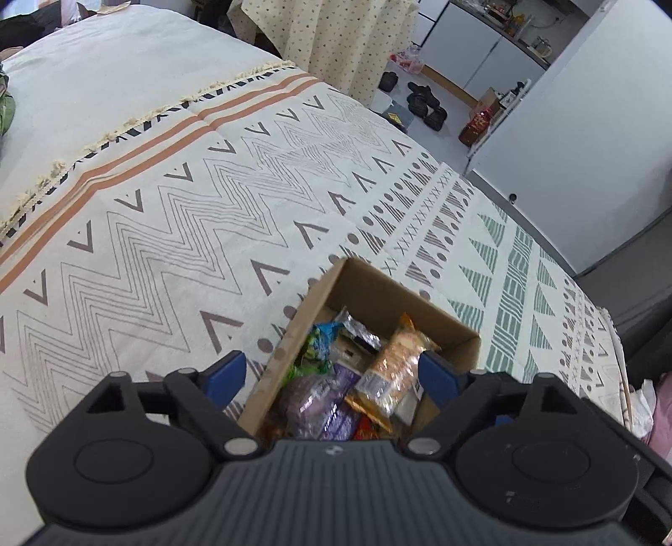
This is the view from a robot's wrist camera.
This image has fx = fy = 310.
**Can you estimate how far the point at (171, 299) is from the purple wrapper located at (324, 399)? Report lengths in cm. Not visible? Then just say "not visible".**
18.1 cm

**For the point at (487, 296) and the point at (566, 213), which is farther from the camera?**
the point at (566, 213)

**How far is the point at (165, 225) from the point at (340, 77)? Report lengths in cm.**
64.9 cm

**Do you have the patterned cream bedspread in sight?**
yes

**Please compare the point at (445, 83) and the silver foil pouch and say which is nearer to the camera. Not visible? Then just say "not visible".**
the silver foil pouch

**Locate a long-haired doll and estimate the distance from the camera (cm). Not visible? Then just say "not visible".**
not visible

